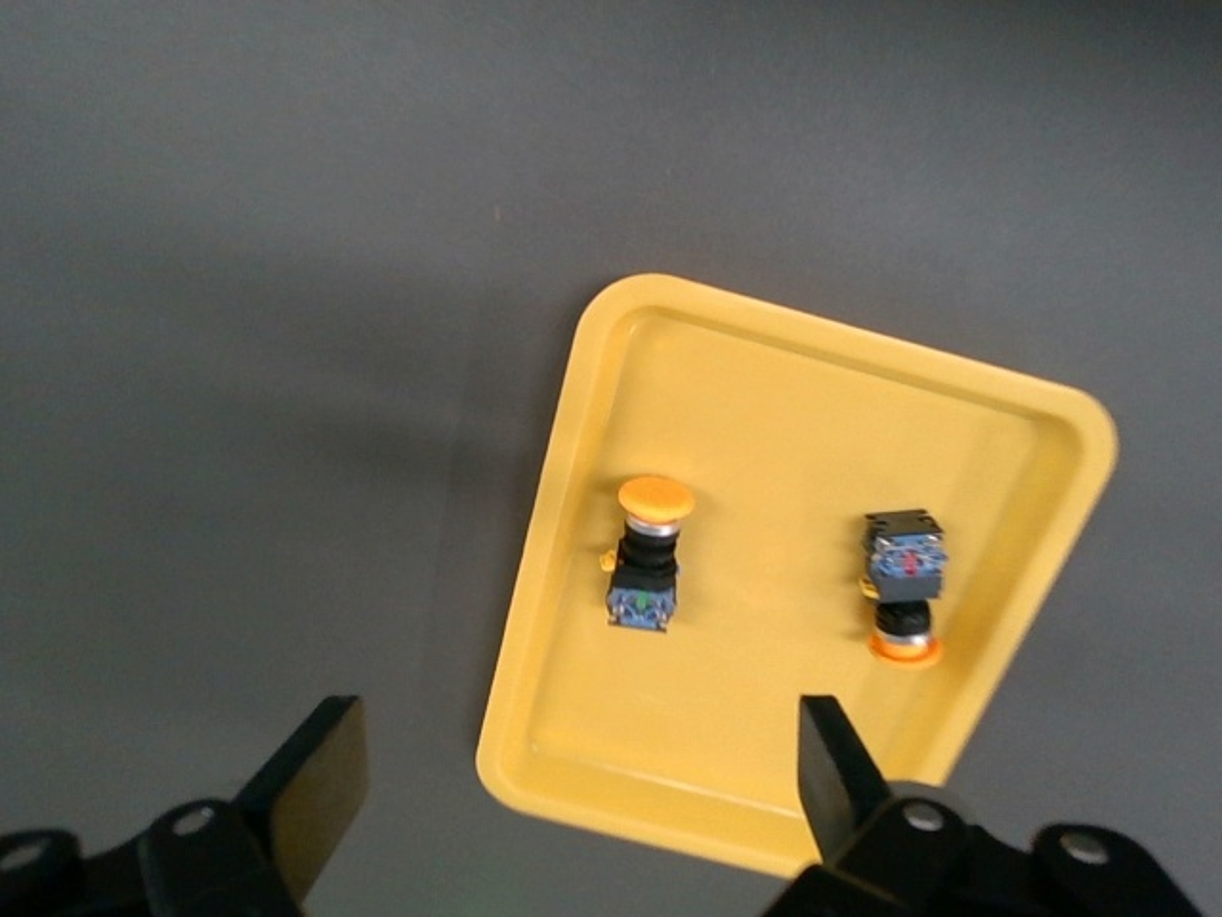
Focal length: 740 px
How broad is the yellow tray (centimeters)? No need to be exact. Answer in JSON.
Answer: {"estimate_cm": 26}
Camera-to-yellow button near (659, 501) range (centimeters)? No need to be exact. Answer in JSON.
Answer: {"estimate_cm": 37}
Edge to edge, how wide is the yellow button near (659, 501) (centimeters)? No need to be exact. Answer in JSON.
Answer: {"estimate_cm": 4}
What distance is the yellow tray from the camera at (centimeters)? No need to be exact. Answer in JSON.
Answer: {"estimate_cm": 38}
